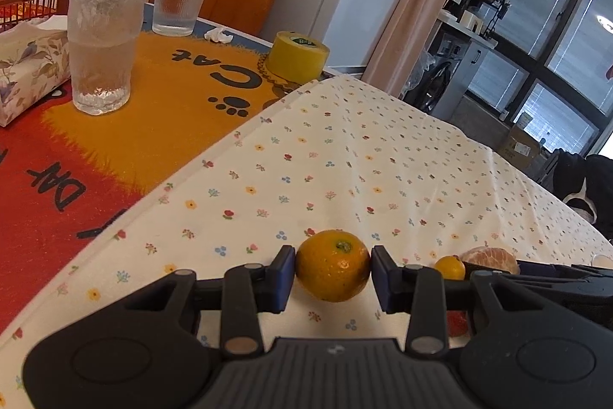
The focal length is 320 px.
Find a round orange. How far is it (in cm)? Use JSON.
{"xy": [332, 266], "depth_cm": 13.5}
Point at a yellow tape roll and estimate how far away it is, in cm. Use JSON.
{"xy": [297, 57], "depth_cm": 39.3}
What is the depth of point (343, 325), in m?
0.168
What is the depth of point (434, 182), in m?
0.342
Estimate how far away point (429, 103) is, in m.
1.978
